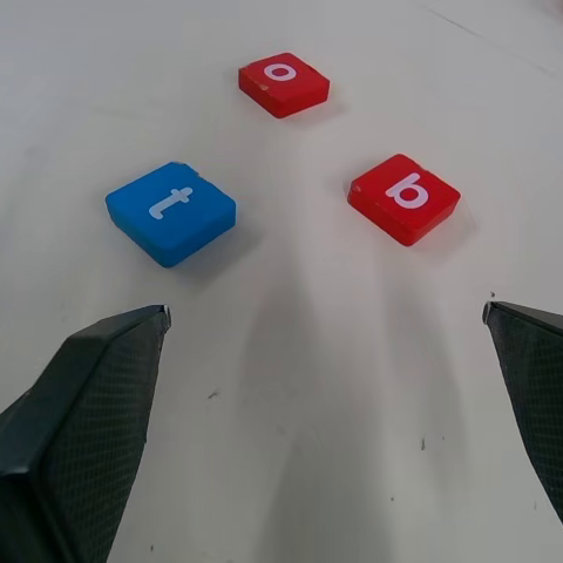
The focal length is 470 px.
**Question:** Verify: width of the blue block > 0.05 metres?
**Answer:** no

